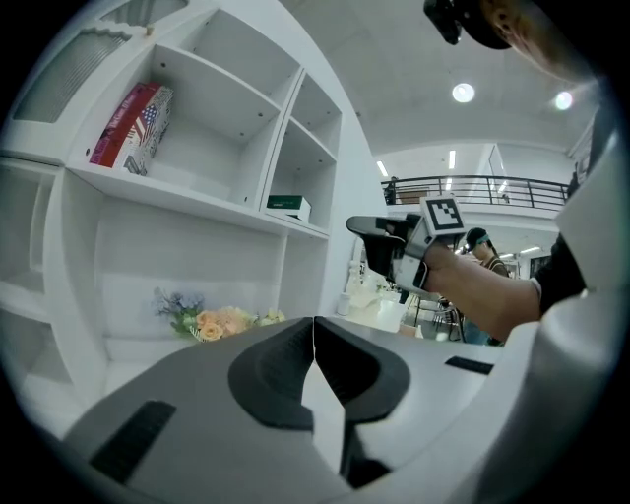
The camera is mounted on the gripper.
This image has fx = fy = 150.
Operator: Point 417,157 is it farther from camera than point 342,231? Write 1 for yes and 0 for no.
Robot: 1
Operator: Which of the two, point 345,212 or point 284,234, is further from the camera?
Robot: Point 345,212
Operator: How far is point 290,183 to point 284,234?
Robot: 0.263 meters
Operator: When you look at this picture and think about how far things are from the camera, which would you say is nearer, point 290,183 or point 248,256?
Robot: Point 248,256
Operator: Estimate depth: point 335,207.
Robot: 0.554 meters
